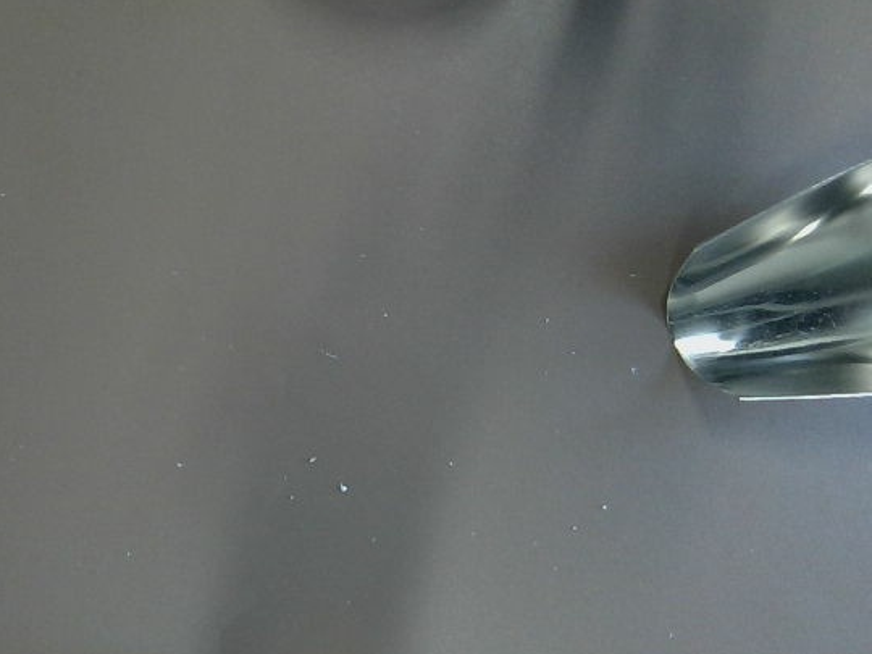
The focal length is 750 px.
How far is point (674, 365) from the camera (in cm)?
33.9
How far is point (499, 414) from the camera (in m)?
0.35
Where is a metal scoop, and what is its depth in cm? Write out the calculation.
Location: (783, 306)
Endpoints: (768, 207), (768, 399)
Span in the image = 399 - 207 = 192 px
Physical span: about 8.4 cm
Distance from the camera = focal length * physical span / span in the image = 750 * 8.4 / 192 = 32.8 cm
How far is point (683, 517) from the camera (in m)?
0.33
